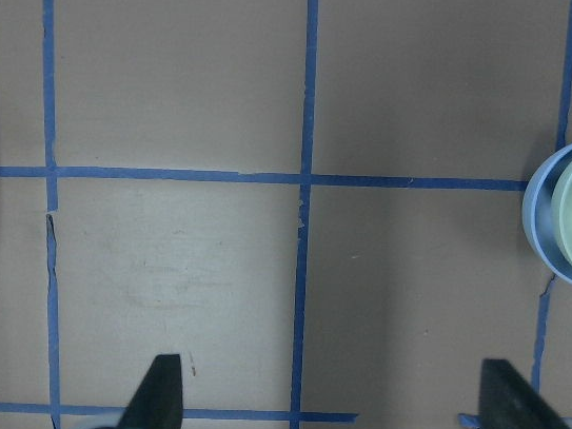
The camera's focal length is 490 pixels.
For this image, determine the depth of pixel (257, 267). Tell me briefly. The depth is 18.7 inches.
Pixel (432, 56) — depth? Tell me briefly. Looks like 17.9 inches.
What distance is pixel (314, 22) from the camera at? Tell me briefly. I'd estimate 17.6 inches.
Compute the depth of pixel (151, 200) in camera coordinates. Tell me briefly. Around 18.3 inches.
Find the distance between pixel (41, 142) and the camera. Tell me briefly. The camera is 17.9 inches from pixel (41, 142).
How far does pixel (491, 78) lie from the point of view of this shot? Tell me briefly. Estimated at 18.0 inches.
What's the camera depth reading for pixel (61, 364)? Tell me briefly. Around 19.1 inches.
